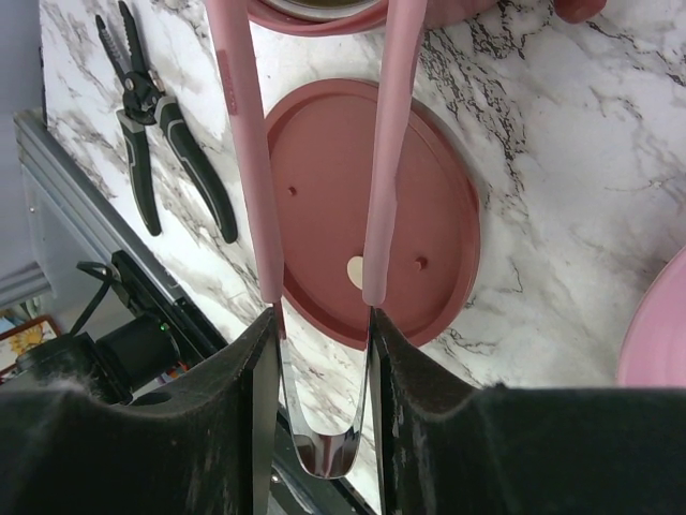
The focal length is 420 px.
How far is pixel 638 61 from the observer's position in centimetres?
13.4

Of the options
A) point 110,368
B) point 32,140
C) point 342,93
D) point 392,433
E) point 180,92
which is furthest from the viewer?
point 32,140

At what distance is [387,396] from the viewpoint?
0.270 ft

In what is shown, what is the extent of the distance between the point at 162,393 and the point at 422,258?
151 millimetres

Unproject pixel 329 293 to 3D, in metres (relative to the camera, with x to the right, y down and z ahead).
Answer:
(-0.010, 0.020, 0.256)

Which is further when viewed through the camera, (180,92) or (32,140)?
(32,140)

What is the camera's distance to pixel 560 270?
17.7 cm

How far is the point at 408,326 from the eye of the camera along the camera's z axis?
8.90 inches

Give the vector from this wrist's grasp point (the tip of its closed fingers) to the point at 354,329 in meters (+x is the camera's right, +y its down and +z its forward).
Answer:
(0.011, 0.022, 0.101)

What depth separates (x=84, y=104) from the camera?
14.16 inches

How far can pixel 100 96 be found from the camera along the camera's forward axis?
1.109 ft

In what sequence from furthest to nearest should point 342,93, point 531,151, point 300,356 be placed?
1. point 300,356
2. point 342,93
3. point 531,151

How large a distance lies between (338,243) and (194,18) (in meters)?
0.154

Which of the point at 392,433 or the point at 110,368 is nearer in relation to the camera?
the point at 392,433

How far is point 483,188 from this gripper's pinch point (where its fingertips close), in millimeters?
89

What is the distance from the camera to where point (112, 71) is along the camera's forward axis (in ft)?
1.030

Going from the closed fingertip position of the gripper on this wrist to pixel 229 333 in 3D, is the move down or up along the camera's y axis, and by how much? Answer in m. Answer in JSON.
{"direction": "down", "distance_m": 0.045}

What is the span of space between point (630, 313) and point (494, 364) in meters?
0.070

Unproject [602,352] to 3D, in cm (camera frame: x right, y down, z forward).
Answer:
(11.1, 4.0, 18.1)

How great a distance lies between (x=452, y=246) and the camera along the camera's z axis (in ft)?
0.636

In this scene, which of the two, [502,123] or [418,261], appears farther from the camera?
[418,261]

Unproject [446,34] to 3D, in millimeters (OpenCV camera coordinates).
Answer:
(40, -89, 165)

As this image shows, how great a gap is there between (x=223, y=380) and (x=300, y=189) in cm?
17.1

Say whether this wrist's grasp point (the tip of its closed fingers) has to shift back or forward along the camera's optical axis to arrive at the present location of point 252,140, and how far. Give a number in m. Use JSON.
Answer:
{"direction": "back", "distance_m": 0.056}

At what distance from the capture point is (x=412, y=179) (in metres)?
0.193

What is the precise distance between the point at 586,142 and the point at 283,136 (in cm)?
14.9

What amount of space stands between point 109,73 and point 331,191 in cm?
22.1
